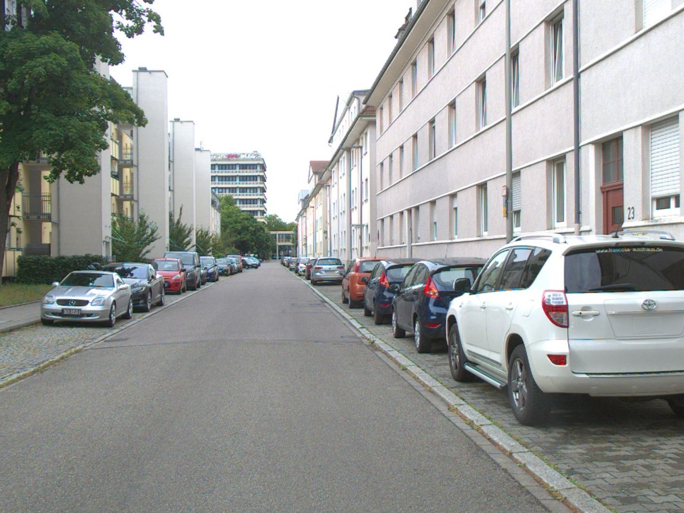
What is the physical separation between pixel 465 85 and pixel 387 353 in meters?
14.2

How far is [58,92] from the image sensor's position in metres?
30.0

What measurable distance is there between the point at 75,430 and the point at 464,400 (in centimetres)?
395

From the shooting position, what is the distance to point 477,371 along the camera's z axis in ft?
29.3

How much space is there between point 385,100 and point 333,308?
20971mm

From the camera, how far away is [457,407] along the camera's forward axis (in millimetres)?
8095

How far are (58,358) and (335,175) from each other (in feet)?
212

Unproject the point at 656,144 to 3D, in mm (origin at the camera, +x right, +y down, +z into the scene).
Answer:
(5172, -1749, 12924)

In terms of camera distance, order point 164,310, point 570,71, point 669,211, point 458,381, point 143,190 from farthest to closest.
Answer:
point 143,190
point 164,310
point 570,71
point 669,211
point 458,381

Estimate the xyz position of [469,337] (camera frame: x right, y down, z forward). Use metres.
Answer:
(1.51, 0.92, 9.27)

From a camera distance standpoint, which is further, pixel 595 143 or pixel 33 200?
pixel 33 200

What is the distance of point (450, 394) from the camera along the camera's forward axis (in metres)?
8.74

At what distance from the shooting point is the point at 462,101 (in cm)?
2541

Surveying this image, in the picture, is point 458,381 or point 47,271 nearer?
point 458,381

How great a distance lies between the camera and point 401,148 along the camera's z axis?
3799cm

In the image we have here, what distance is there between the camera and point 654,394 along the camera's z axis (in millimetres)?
7025

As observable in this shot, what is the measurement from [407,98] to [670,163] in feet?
78.6

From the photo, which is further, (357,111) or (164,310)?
(357,111)

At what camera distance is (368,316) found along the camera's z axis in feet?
66.0

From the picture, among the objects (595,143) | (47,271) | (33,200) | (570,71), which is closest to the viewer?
(595,143)

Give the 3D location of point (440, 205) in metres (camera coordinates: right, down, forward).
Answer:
(3.63, -1.77, 28.89)

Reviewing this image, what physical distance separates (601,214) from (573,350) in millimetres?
9164

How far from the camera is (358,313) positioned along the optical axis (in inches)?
828
